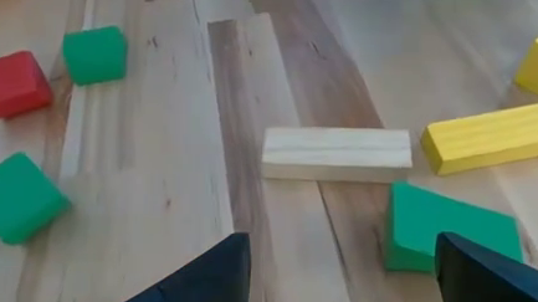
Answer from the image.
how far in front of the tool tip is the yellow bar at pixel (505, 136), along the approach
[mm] 98 mm.
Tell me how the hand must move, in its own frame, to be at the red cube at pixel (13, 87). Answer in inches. 7.0 in to the left; 1.0 in up; 5.2 in forward.
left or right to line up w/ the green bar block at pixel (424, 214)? Right.
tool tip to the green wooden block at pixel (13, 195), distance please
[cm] 16.4 cm.
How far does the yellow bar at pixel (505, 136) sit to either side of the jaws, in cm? 8.5 cm to the right.
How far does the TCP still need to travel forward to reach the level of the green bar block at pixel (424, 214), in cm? 5.8 cm.
